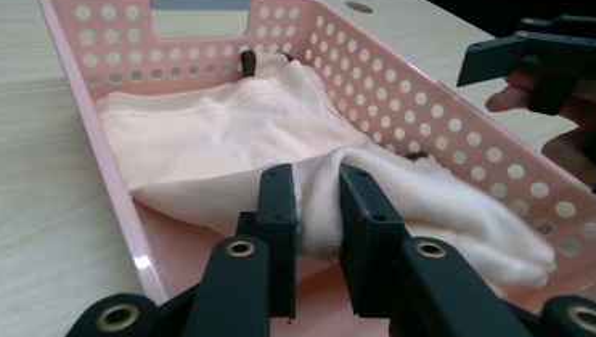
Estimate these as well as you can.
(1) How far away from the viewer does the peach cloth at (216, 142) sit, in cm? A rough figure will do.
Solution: 25cm.
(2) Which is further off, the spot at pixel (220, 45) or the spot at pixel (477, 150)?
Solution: The spot at pixel (220, 45).
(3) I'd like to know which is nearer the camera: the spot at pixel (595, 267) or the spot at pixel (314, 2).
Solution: The spot at pixel (595, 267).
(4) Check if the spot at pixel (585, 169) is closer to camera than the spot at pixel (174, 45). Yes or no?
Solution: Yes.
